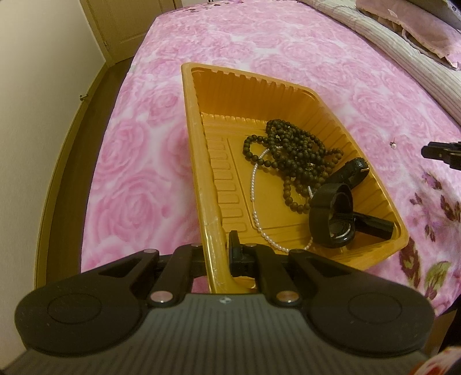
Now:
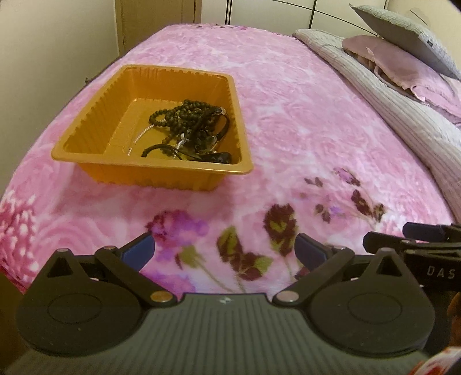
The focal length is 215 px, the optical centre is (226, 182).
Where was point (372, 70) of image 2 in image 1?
[399, 33]
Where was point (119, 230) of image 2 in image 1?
hidden
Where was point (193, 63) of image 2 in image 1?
[224, 60]
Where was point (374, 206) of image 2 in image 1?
[454, 208]
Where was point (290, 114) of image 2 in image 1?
[362, 112]
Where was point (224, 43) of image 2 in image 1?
[237, 25]
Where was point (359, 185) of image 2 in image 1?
[441, 187]
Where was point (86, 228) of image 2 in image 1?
hidden
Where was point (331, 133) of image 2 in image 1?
[403, 128]
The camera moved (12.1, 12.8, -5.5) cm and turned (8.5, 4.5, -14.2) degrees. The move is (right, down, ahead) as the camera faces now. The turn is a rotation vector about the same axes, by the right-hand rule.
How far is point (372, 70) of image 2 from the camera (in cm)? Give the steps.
Same point in image 1: (399, 33)
Lens distortion: too large to triangulate
Depth by eye ~ 59.0 cm
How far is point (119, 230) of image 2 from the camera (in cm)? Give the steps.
Same point in image 1: hidden, so can't triangulate
Depth by eye ~ 19.9 cm
